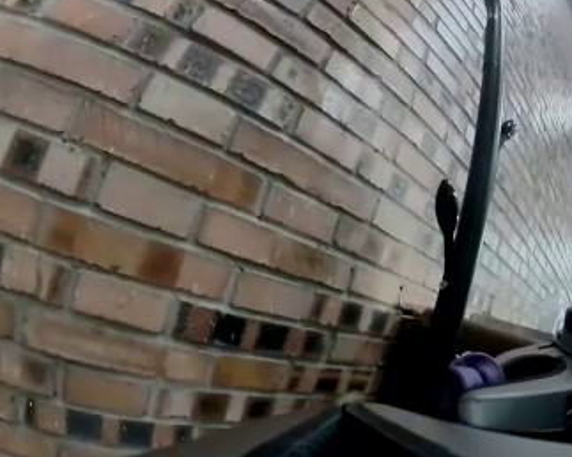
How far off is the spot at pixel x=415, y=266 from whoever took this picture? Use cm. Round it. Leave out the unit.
49
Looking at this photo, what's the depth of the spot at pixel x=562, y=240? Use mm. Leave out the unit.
1029
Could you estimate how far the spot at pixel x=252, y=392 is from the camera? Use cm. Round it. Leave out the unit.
36
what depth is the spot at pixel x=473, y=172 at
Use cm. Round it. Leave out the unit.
21
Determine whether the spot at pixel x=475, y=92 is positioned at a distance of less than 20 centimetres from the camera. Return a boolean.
false
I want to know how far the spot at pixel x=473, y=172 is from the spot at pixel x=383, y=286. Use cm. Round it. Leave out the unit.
29
